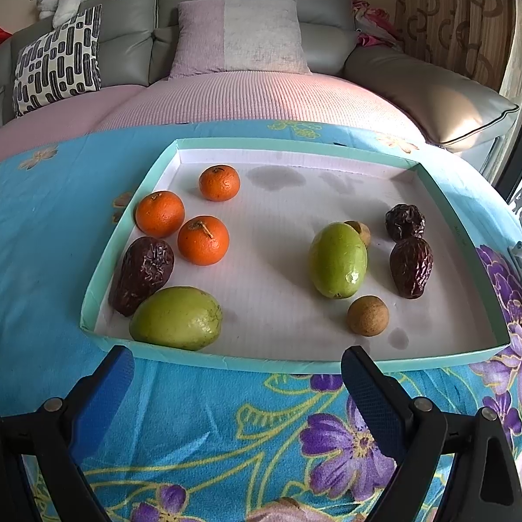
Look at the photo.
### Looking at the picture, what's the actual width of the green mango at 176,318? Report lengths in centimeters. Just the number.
3.3

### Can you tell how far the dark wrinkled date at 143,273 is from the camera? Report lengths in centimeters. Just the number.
16.6

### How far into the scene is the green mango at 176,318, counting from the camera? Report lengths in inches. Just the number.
5.3

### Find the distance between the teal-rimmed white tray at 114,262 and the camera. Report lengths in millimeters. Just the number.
179

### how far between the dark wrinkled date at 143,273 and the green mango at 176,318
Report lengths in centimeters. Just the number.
4.9

